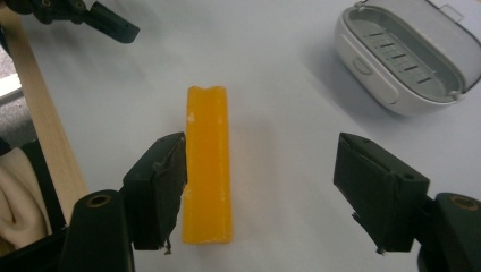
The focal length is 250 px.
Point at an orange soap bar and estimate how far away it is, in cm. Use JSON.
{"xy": [208, 213], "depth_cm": 14.3}
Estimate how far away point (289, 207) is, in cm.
21.0
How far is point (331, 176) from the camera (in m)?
0.221
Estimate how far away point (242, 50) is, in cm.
28.1
